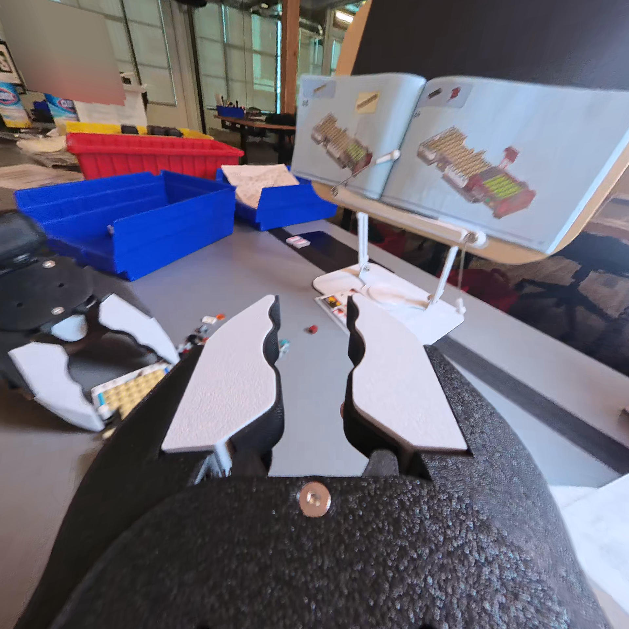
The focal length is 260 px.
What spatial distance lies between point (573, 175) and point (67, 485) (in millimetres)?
489

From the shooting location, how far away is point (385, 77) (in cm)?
30.5

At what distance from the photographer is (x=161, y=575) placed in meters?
0.041

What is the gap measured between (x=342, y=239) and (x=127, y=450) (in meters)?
0.649

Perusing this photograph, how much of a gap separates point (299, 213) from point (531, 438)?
2.094ft

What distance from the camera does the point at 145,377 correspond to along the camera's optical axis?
26.2 cm

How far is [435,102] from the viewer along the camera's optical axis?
0.281 meters

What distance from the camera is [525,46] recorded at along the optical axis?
0.240 meters

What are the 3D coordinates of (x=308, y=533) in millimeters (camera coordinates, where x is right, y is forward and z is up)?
(-1, 45, -37)

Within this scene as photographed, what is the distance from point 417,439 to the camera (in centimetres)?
6.4

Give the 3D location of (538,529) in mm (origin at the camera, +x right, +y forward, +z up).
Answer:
(41, 49, -40)

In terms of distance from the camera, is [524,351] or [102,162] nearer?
[524,351]

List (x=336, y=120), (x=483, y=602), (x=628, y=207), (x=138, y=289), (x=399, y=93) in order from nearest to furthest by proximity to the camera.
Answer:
(x=483, y=602) < (x=399, y=93) < (x=336, y=120) < (x=138, y=289) < (x=628, y=207)

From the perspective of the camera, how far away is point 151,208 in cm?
61.5

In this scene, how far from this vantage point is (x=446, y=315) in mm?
431

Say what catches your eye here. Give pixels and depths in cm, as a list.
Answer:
- red bin (153, 153): 67.5 cm
- open booklet (442, 146): 28.2 cm
- white stand (391, 293): 45.8 cm
- model (136, 388): 25.3 cm
- small dark red brick (312, 329): 36.6 cm

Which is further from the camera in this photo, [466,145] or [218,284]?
[218,284]

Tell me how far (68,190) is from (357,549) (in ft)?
2.177
